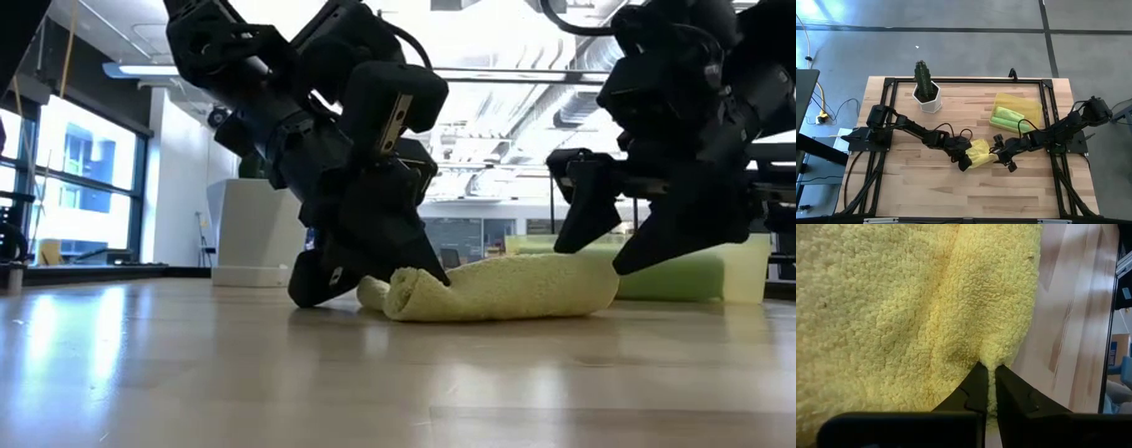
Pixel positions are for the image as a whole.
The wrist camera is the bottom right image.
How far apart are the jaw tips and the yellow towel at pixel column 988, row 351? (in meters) 0.013m
